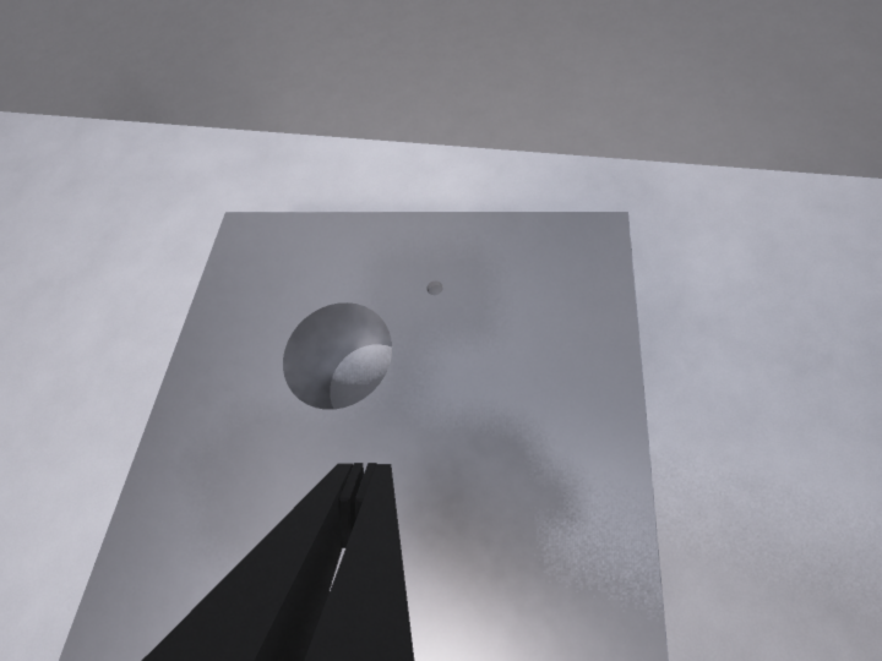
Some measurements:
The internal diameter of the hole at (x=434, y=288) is 0.007m.
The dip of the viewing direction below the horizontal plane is 66 deg.
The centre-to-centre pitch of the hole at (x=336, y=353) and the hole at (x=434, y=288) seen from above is 0.048m.
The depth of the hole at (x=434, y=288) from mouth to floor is 0.004m.
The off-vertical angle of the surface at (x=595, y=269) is 90 deg.
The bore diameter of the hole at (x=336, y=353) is 0.046m.
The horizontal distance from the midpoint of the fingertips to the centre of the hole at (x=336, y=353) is 0.059m.
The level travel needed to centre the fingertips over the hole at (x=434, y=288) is 0.079m.
